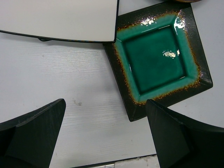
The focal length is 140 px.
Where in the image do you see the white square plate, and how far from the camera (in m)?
(59, 17), 0.233 m

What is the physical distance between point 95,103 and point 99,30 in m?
0.143

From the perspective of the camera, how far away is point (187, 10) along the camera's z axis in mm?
279

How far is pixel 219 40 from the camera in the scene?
12.57 inches

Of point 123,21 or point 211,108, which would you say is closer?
point 123,21

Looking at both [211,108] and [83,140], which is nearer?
[83,140]

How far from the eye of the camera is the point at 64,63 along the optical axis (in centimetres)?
27.3

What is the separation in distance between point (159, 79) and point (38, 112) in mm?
252

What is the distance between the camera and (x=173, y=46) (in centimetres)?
29.2

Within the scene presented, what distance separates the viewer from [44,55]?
26.7cm

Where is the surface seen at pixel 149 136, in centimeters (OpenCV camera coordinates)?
(9.0, 11.5, 31.4)

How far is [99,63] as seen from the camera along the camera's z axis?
284mm

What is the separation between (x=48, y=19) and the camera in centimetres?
23.1

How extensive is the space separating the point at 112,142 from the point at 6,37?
0.974 ft

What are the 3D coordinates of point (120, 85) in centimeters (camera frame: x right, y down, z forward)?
(2.0, -0.1, 26.6)

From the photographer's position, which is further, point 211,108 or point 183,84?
point 211,108

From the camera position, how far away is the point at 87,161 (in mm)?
297

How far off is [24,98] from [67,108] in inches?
3.39
